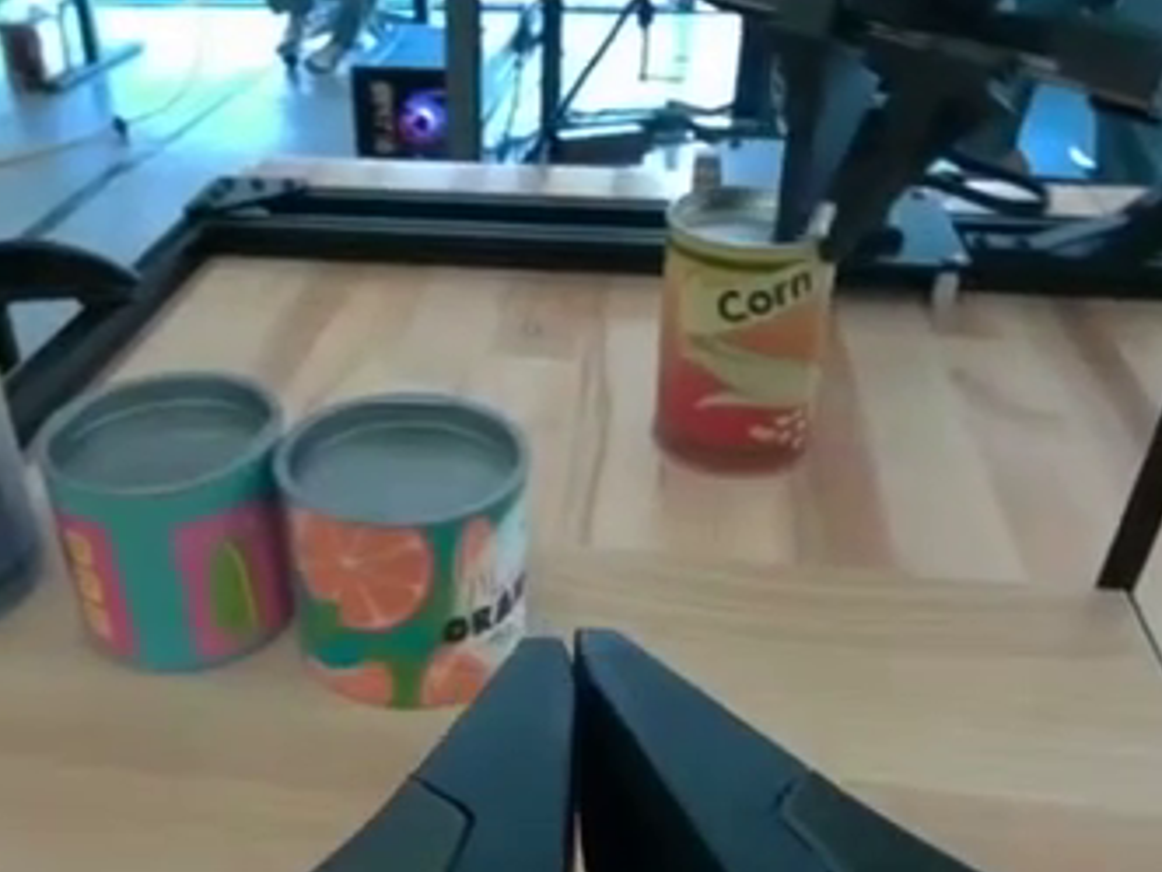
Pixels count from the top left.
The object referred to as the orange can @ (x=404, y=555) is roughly 8 cm long.
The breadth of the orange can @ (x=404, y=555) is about 6 cm.
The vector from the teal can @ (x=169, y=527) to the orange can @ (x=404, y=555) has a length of 6 cm.
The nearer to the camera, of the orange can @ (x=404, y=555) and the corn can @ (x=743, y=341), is the orange can.
